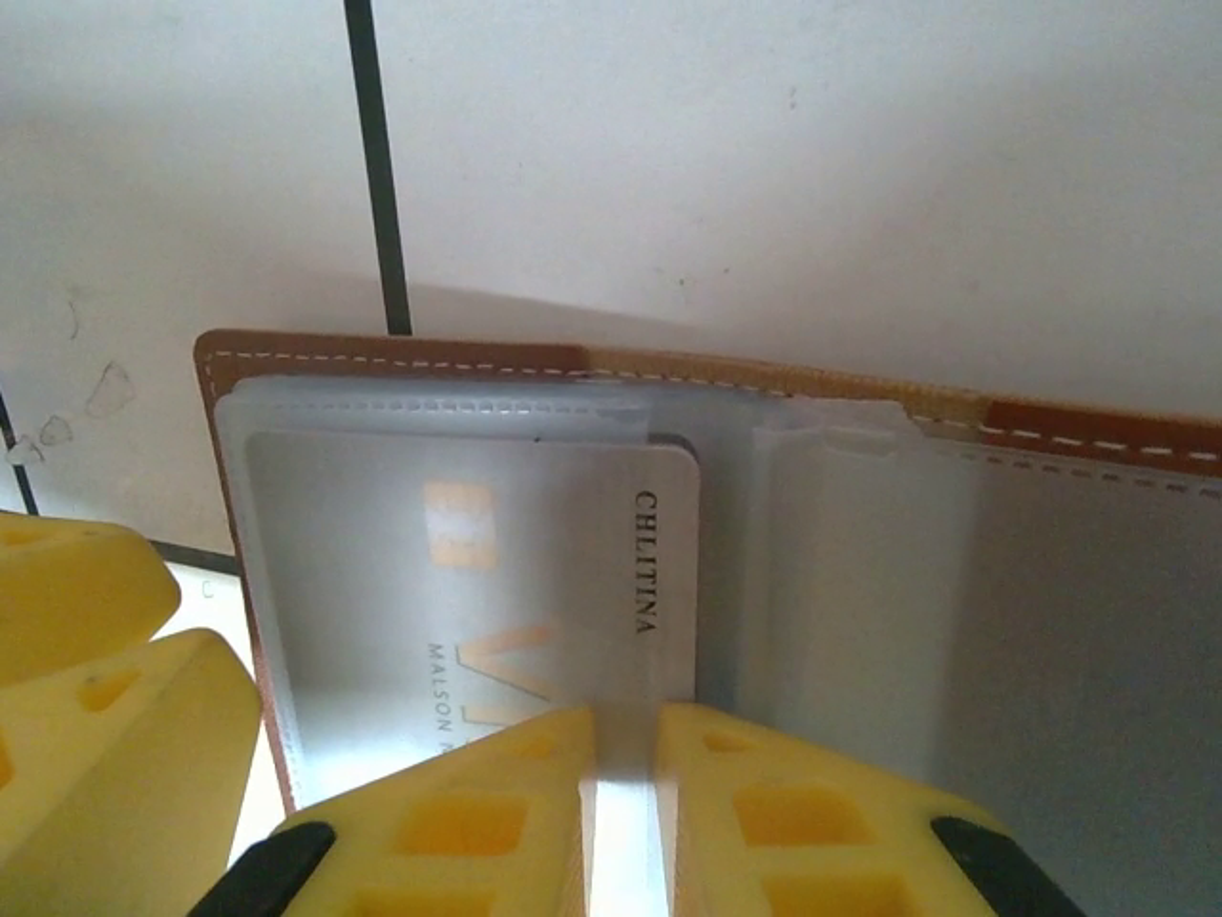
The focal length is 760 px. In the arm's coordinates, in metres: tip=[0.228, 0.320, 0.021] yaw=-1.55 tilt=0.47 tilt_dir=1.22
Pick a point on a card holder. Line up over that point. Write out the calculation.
Card holder: at (961, 587)
Spot straight below the gripper: (627, 745)
Gap right in the picture ≈ 0.034 m
Gap up in the picture ≈ 0.023 m
Picture right, in the arm's axes = (cos(yaw), sin(yaw)) = (cos(-1.55), sin(-1.55)) = (0.021, -1.000)
Picture up, in the arm's axes = (-sin(yaw), cos(yaw)) = (1.000, 0.021)
Move = gap right × picture right + gap up × picture up = 0.034 × (0.021, -1.000) + 0.023 × (1.000, 0.021) = (0.024, -0.034) m
Target = tip + move = (0.228, 0.320) + (0.024, -0.034) = (0.252, 0.286) m
Distance to move = √(0.024² + (-0.034)²) = 0.042 m
Lined up before moving (within 0.02 m)? 0.042 ≥ 0.02, so no
